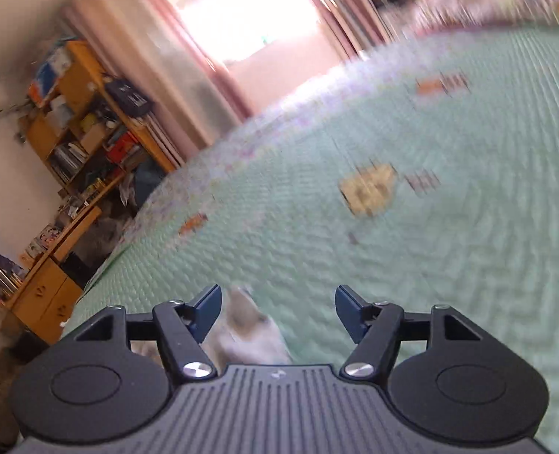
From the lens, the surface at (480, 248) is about 16.5 centimetres away.
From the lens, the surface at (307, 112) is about 76.9 centimetres away.
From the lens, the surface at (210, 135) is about 202.6 centimetres away.
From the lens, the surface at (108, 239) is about 183.0 centimetres away.
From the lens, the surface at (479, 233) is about 17.5 centimetres away.
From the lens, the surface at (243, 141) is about 97.5 centimetres away.
